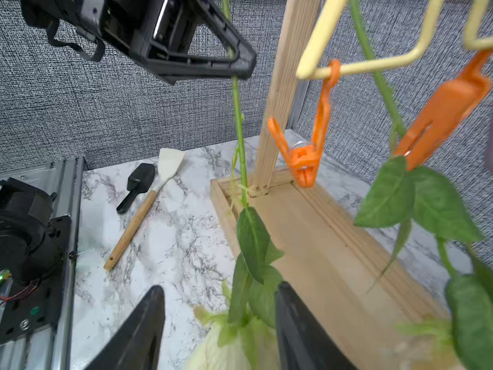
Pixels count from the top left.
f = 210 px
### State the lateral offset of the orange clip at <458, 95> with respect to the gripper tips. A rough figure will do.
12 centimetres to the right

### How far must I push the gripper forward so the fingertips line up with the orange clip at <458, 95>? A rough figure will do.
5 centimetres

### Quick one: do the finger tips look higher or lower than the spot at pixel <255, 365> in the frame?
Higher

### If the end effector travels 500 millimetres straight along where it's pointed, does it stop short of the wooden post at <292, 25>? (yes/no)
No

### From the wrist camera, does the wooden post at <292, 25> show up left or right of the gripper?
Right

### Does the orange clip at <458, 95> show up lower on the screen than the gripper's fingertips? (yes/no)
No

